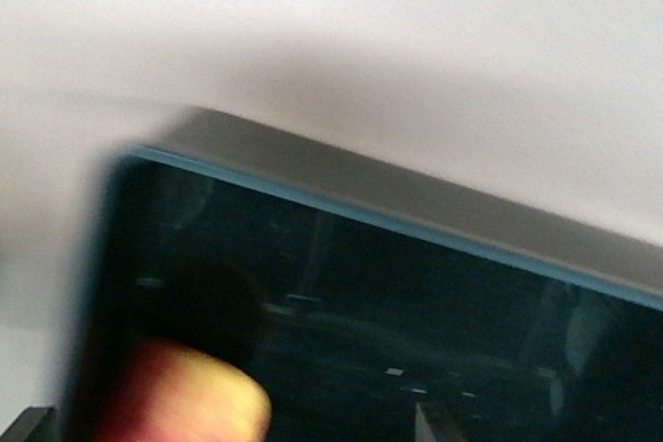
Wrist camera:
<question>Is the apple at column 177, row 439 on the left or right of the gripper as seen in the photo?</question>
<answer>My answer: left.</answer>
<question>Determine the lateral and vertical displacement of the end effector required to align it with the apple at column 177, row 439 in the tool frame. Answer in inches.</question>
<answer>Move the gripper 1 inch to the left and 2 inches down.</answer>
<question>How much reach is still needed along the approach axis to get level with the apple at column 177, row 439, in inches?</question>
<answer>Still 4 inches.</answer>
